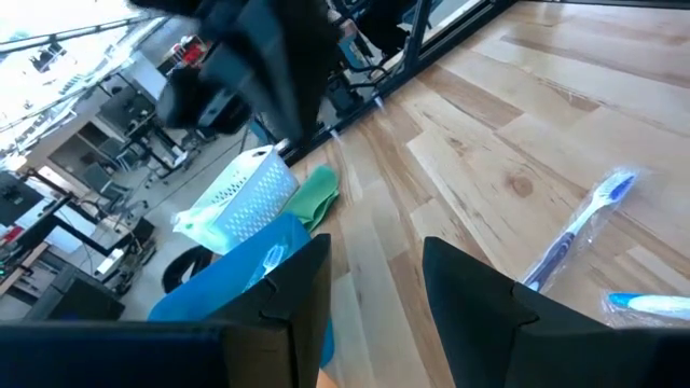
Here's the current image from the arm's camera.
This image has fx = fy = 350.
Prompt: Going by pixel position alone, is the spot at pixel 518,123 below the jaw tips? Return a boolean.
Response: False.

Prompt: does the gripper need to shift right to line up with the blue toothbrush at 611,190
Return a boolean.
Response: True

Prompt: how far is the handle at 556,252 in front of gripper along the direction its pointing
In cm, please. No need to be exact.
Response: ~13 cm.

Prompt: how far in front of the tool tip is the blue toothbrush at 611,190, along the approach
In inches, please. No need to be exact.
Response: ~6 in.

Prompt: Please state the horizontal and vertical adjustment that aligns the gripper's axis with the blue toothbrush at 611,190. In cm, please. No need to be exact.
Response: Right: 19 cm, then down: 3 cm.

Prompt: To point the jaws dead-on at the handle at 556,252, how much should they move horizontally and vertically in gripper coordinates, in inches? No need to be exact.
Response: Right: 6 in, then down: 3 in.

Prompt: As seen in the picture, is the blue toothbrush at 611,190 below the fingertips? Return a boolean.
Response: False.

